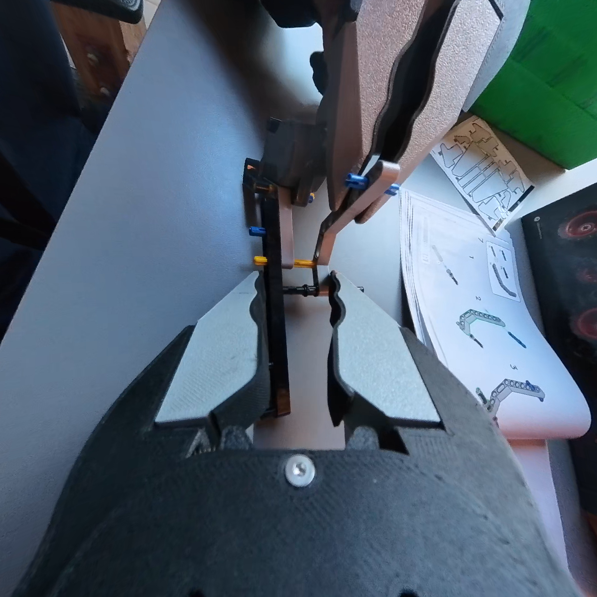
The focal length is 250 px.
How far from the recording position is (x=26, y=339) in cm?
11.2

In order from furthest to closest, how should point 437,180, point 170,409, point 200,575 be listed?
point 437,180 > point 170,409 > point 200,575

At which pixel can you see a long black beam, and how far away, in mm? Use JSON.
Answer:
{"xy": [274, 323], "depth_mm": 132}

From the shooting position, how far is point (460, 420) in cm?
6.3

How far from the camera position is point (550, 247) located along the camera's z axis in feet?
0.776

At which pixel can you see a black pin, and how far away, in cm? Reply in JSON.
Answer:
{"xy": [300, 290], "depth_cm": 14.3}

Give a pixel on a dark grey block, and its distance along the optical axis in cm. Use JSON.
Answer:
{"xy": [290, 161], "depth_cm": 13.0}

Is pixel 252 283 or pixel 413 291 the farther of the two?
pixel 413 291

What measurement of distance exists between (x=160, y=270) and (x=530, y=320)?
0.293 metres

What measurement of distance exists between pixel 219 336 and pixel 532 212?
0.331 m

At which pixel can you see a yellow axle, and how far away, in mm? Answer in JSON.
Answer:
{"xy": [303, 262], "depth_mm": 147}

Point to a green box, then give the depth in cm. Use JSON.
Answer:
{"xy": [549, 80], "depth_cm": 23.5}

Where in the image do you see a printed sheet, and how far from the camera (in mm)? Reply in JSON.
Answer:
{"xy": [484, 181], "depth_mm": 258}

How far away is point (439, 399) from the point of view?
68 mm

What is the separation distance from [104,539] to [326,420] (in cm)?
12.1

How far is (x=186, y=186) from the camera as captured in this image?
15.4 centimetres

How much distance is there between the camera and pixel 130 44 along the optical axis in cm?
77.8

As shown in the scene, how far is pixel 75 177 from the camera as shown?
208 mm

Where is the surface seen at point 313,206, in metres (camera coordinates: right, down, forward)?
(0.011, -0.066, 0.181)

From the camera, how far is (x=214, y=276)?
14.6 centimetres

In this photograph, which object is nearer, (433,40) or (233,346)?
(233,346)

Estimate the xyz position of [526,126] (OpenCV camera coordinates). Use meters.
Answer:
(0.255, -0.193, 0.280)

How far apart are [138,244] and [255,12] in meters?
0.223
